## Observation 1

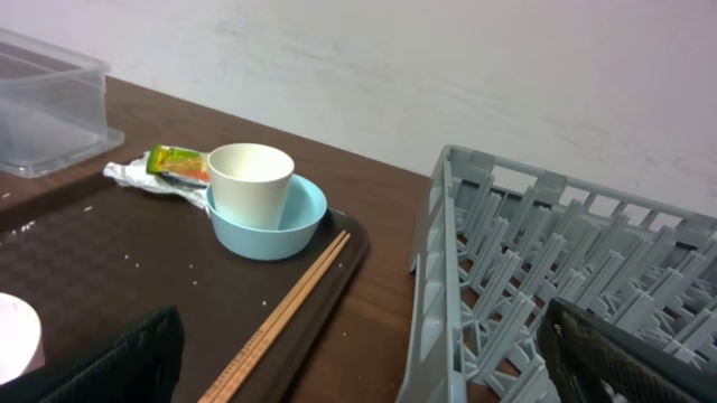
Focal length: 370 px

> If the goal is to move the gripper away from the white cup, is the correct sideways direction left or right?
Right
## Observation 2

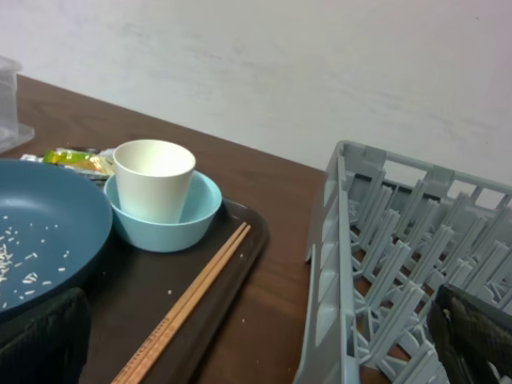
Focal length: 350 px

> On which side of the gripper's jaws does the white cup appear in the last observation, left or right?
Left
